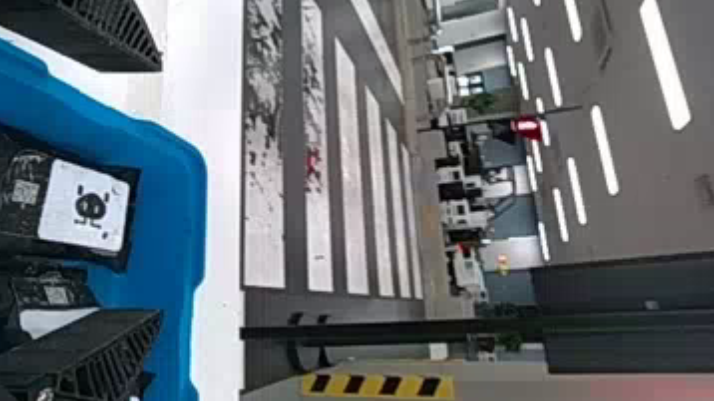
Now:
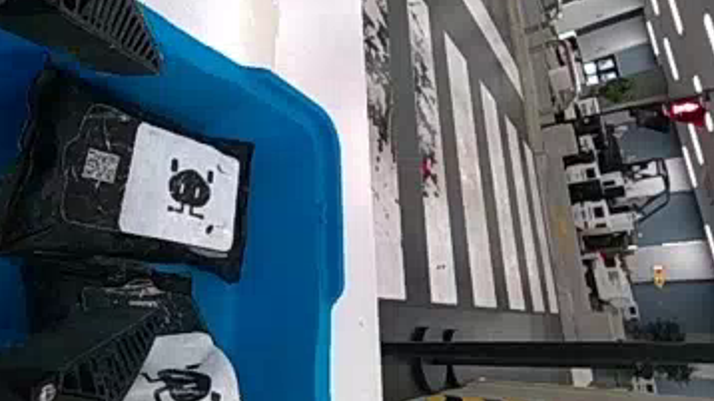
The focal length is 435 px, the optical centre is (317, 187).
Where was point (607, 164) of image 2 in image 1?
[470, 168]
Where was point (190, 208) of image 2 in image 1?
[91, 221]
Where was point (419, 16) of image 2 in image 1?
[312, 20]
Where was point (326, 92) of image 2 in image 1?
[204, 119]
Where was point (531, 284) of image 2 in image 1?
[400, 273]
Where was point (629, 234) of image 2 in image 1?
[483, 229]
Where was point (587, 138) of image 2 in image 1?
[455, 144]
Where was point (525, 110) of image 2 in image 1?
[404, 115]
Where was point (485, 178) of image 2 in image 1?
[365, 177]
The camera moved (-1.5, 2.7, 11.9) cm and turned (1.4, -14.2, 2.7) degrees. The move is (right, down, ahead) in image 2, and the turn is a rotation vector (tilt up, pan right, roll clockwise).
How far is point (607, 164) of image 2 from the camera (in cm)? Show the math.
In image 1: (470, 168)
Lens distortion: small
Corrected for the turn = (470, 168) rotated by (-1.4, 14.2, -2.7) degrees = (604, 166)
Disparity in x = 604 − 607 = -3 px, too small to triangulate
Depth by eye ≈ 650.7 cm
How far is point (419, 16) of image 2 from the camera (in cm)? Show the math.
In image 1: (312, 20)
Lens distortion: small
Corrected for the turn = (312, 20) rotated by (-1.4, 14.2, -2.7) degrees = (413, 26)
Disparity in y = 26 − 16 = 10 px
Pixels from centre = 26 − 187 = -161 px
Depth = (focal length × move down − pixels from centre × move ahead) ÷ disparity = (435 × 2.7 − (-161) × 11.9) ÷ 10 = (1174.5 − (-1915.9)) ÷ 10 = 3090.4 ÷ 10 = 309.0 cm
